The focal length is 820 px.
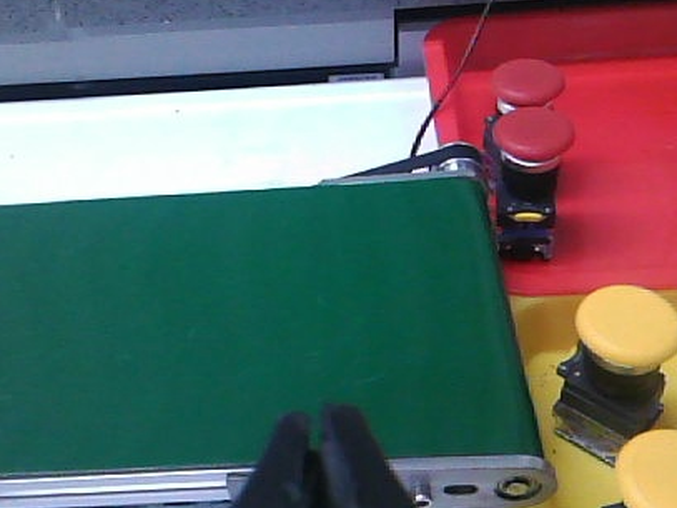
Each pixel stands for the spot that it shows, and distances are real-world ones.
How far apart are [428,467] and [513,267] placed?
179mm

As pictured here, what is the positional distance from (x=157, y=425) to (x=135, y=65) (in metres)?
0.347

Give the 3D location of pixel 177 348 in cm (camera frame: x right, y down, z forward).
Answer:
(-6.5, 3.8, 32.7)

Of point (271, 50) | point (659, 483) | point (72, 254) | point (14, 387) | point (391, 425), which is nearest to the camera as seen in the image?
point (659, 483)

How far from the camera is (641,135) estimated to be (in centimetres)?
50.7

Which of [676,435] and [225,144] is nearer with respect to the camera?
[676,435]

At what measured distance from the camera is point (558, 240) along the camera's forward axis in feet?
1.473

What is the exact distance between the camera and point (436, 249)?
35.7 centimetres

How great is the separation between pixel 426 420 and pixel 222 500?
0.080 meters

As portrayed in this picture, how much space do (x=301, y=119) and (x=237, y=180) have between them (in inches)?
2.87

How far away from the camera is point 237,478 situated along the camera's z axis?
0.287 metres

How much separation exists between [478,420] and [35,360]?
0.575ft

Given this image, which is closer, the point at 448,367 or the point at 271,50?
the point at 448,367

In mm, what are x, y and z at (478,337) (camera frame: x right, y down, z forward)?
(54, 32, 322)

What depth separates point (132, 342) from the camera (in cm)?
33.0

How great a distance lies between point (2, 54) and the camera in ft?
1.859

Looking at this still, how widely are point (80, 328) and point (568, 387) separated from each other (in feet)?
0.665

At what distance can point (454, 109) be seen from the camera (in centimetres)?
49.5

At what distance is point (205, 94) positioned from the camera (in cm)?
58.1

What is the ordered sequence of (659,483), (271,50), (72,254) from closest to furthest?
1. (659,483)
2. (72,254)
3. (271,50)

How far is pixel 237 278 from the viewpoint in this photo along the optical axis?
1.157ft

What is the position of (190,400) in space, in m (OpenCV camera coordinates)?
(-0.056, 0.056, 0.310)

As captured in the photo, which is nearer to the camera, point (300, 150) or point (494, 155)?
point (494, 155)
